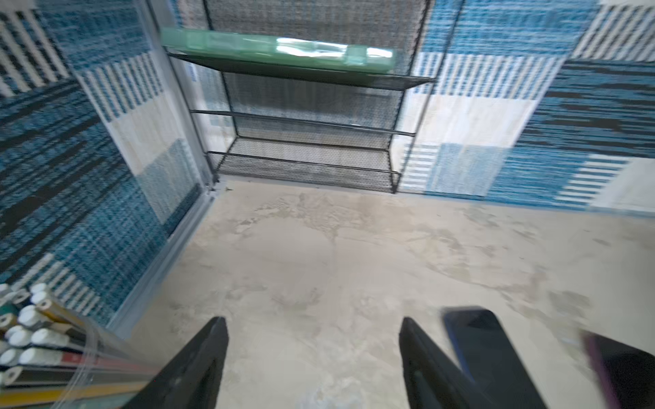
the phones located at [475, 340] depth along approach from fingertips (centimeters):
11.3
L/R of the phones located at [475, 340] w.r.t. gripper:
right
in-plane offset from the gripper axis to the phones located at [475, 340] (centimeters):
19.4 right / 18.3 down
